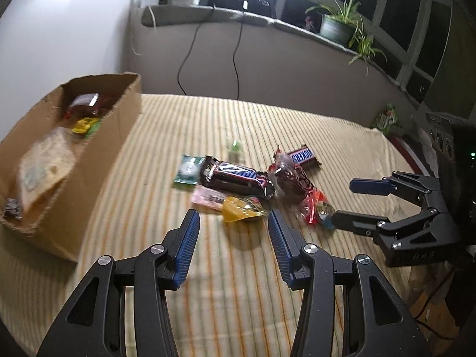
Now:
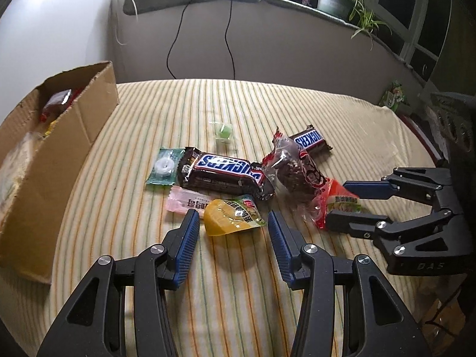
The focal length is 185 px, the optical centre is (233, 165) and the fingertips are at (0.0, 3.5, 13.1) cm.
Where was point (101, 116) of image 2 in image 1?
[129, 122]
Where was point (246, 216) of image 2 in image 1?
[254, 208]
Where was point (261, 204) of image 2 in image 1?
[264, 202]
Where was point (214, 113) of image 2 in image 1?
[226, 130]
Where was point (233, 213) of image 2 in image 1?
[244, 205]
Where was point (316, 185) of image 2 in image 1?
[306, 188]
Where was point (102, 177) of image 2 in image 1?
[133, 174]
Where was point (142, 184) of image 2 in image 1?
[170, 182]
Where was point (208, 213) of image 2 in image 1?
[225, 206]
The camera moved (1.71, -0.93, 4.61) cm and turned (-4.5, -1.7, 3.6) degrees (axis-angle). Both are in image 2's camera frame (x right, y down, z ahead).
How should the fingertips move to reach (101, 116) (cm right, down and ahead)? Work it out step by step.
Match in image 1: (129, 122)
Lens distortion: too large to triangulate
Depth ≈ 17.3 cm
Right of the camera ≈ -15.7 cm
Down from the camera ≈ -5.8 cm
Offset = (right, down, depth) - fingertips = (-15.7, -5.8, 17.3) - (0.0, 3.5, 13.1) = (-15.7, -9.3, 4.2) cm
Between the fingers? no
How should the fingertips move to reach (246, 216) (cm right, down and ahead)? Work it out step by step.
Match in image 1: (254, 208)
Lens distortion: small
With the camera's turn undone = (254, 208) rotated by (4.5, 1.7, -3.6) degrees = (261, 192)
Disparity in y = 192 - 216 = -24 px
Pixels from centre = 192 - 165 = 27 px
Depth = (focal length · move down - pixels from centre · move ahead) / disparity = (185 · (-0.93) - 27 · 4.61) / (-24) = (-172.05 - 124.47) / (-24) = -296.52 / (-24) = 12.4 cm
Right of the camera = (x - centre x) · depth / focal length = (246 - 233) · 12.4 / 185 = 0.9 cm
Down from the camera = (y - centre y) · depth / focal length = (216 - 165) · 12.4 / 185 = 3.4 cm
Offset = (right, down, depth) - fingertips = (0.9, 3.4, 12.4) - (0.0, 3.5, 13.1) = (0.9, -0.1, -0.7) cm
Between the fingers? yes
